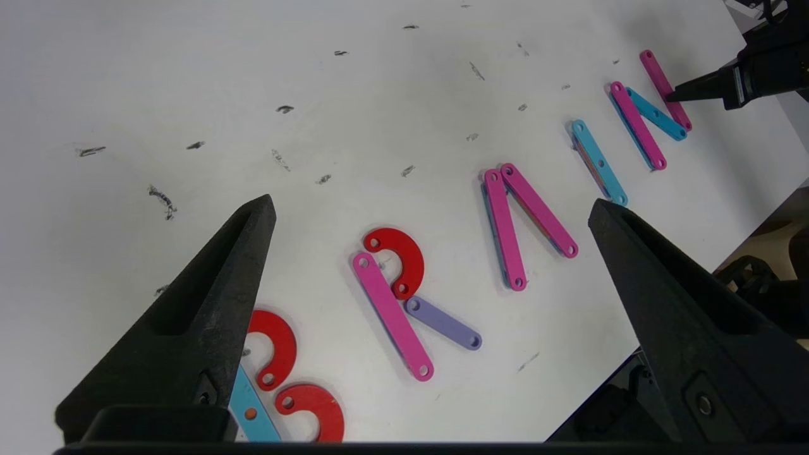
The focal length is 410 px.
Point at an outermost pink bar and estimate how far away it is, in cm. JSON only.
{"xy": [523, 191], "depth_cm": 44.4}
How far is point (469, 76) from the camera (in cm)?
46.4
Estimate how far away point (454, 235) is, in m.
0.419
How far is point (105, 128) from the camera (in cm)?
33.5
